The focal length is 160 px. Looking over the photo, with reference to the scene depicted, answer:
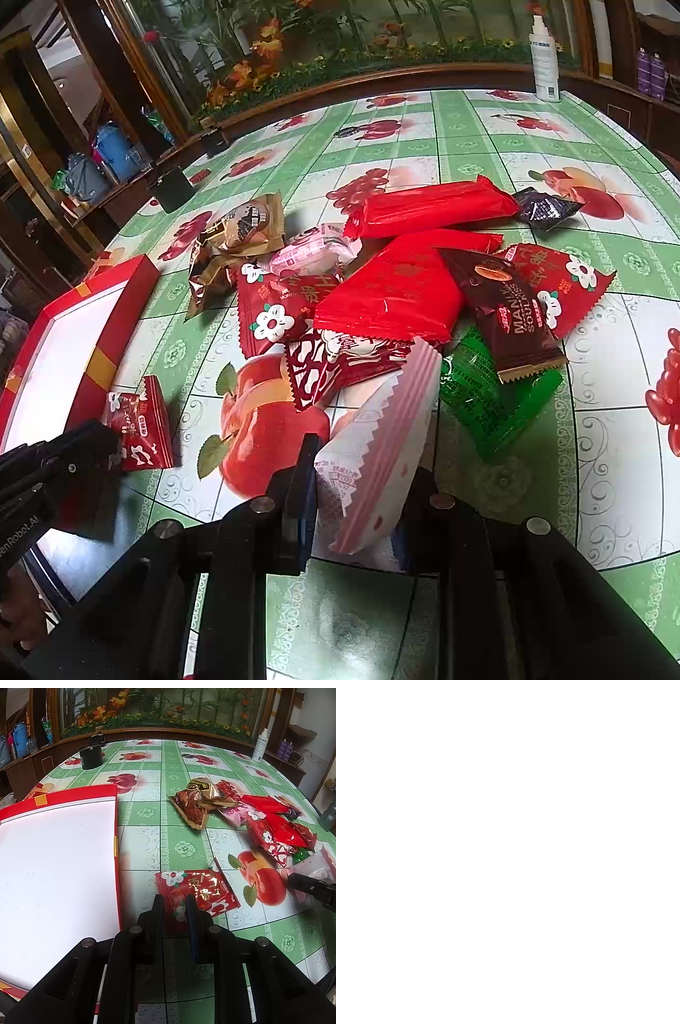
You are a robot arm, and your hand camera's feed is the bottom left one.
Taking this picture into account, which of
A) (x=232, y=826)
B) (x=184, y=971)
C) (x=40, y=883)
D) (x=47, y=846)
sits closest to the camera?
(x=184, y=971)

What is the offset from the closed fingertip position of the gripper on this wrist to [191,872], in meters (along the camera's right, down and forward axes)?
(0.016, -0.021, 0.009)

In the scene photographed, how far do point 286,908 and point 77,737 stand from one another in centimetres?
152.8

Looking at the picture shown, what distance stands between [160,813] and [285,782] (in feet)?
1.770

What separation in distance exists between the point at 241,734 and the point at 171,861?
151.9cm

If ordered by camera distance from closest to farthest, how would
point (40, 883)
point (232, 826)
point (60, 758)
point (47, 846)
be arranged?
point (40, 883)
point (47, 846)
point (232, 826)
point (60, 758)

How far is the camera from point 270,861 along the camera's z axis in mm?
183

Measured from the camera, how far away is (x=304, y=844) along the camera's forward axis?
16.6 cm

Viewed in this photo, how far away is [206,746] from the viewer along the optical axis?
0.537 metres

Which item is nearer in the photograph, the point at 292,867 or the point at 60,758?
the point at 292,867

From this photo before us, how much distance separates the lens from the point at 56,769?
312 millimetres

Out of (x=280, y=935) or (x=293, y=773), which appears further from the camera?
(x=293, y=773)

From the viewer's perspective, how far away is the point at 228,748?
107.9 centimetres

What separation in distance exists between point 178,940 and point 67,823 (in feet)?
0.663

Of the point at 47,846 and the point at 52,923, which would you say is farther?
the point at 47,846

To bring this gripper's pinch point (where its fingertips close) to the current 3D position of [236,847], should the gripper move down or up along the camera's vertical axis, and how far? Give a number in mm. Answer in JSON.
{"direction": "up", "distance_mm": 46}

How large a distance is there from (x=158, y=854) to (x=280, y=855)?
15.4 cm

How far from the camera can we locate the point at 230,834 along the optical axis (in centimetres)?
20.7

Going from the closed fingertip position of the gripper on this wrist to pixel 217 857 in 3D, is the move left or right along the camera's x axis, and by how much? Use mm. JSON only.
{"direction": "right", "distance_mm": 53}

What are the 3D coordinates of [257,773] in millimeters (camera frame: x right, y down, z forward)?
(289, -273, 411)

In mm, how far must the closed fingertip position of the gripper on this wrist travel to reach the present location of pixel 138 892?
36

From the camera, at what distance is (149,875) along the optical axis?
0.158 m

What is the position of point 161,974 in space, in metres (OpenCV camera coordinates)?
(-0.006, 0.094, 0.101)

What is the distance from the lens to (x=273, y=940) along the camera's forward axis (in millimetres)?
119

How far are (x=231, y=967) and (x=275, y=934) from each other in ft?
0.397

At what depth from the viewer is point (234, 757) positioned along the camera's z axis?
1.596ft

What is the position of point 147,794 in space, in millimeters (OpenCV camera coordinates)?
(-35, -102, 251)
